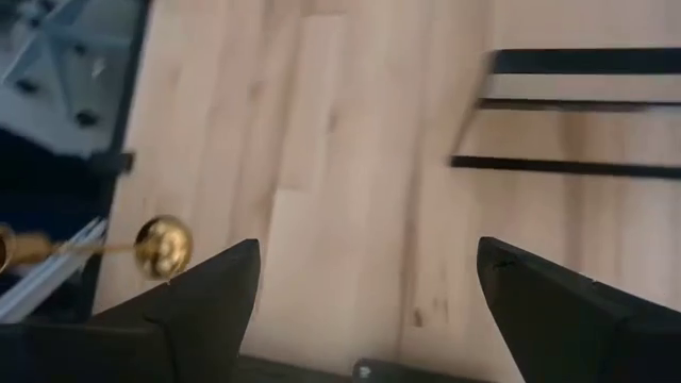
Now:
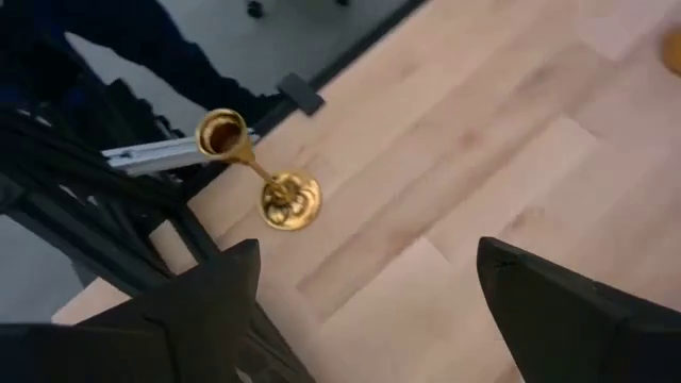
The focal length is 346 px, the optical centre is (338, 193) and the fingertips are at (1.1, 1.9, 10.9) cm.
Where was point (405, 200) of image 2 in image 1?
[246, 174]
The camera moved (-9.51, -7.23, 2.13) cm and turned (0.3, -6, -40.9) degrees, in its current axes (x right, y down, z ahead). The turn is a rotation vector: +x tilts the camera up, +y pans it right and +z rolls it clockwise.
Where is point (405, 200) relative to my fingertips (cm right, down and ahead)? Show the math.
Match in image 1: (246, 174)
Lens distortion: small
Corrected for the turn = (246, 174) rotated by (-0.3, 6, 40.9) degrees = (314, 134)
Disparity in x = 314 - 405 = -91 px
Pixels from centre = 314 - 338 = -24 px
Depth = (focal length * move right - pixels from centre * move ahead) / disparity = (346 * (-9.51) - (-24) * 2.13) / (-91) = (-3290.46 - (-51.12)) / (-91) = -3239.34 / (-91) = 35.6 cm
Right of the camera = (x - centre x) * depth / focal length = (405 - 338) * 35.6 / 346 = 6.9 cm
Down from the camera = (y - centre y) * depth / focal length = (200 - 193) * 35.6 / 346 = 0.7 cm
Offset = (right, down, depth) - fingertips = (6.9, 0.7, 35.6) - (1.1, 1.9, 10.9) = (5.8, -1.2, 24.7) cm
Would the fingertips close on that exact spot? no
